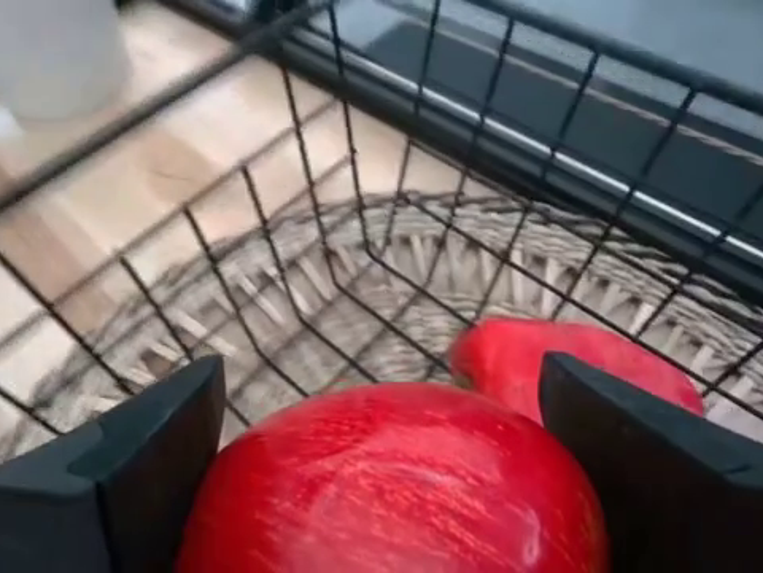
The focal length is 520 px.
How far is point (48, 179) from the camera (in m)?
0.136
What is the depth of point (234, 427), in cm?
22.3
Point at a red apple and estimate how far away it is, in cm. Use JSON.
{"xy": [399, 476], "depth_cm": 6.9}
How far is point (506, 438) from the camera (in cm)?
7.5
